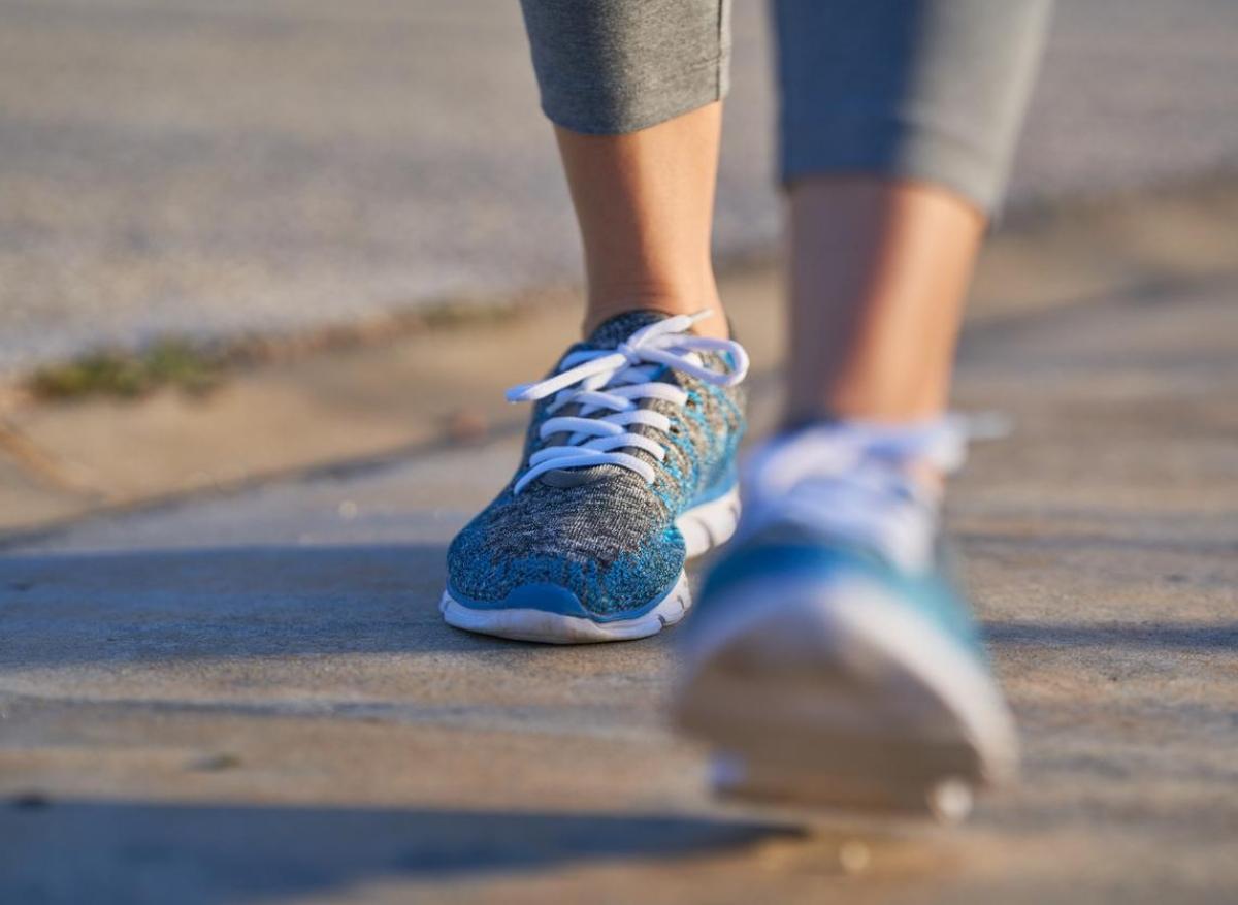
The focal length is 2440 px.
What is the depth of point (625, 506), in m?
1.02
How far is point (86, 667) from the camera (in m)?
1.01
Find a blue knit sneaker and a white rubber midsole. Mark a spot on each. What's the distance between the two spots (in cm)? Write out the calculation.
Blue knit sneaker: at (846, 636), depth ~ 72.1 cm
White rubber midsole: at (838, 681), depth ~ 72.2 cm
Difference in the image plane ~ 1.4 cm
Depth difference = 72.2 - 72.1 = 0.1 cm
Distance = sqrt(difference in the image plane**2 + depth difference**2) = sqrt(1.4**2 + 0.1**2) = 1.4 cm
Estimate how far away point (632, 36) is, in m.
1.06
